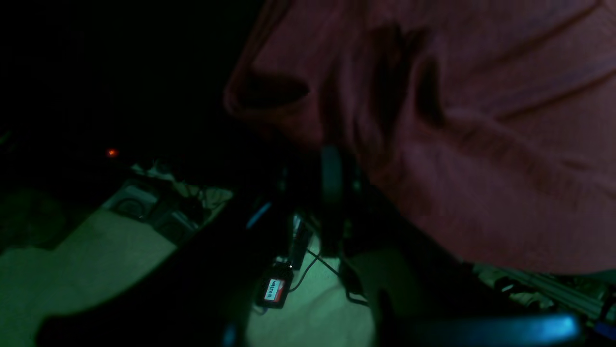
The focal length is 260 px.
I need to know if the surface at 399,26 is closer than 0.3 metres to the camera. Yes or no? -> Yes.
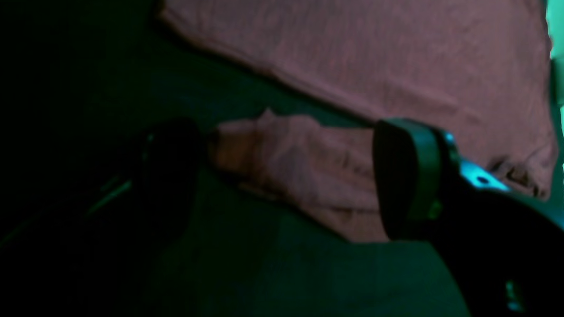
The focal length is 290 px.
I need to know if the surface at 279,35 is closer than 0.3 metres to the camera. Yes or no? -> Yes.
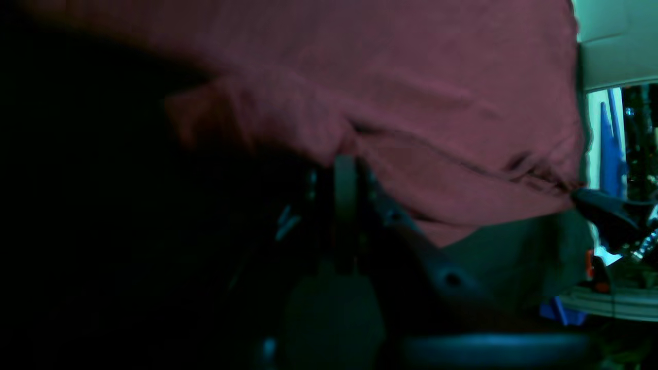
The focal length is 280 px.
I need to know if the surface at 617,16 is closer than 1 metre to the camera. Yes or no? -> Yes.
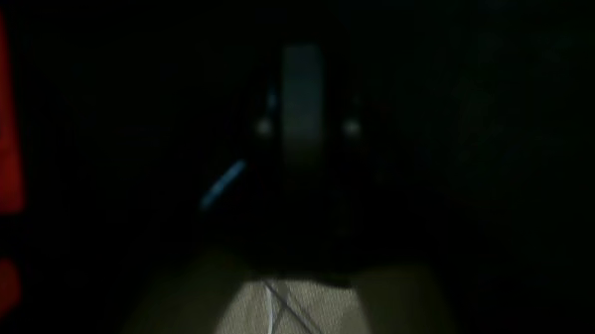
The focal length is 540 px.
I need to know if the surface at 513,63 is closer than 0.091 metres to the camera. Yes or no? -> No.
